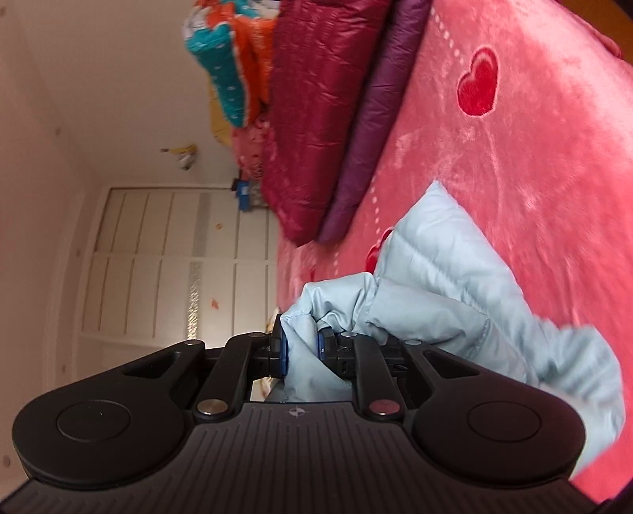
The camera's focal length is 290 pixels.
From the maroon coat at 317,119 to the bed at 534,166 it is 0.3 m.
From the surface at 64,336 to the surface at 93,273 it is 0.7 m.
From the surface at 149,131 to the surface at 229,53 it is 1.5 m.
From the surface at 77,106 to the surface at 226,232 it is 1.8 m.
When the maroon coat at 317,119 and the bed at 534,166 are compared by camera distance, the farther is the maroon coat.
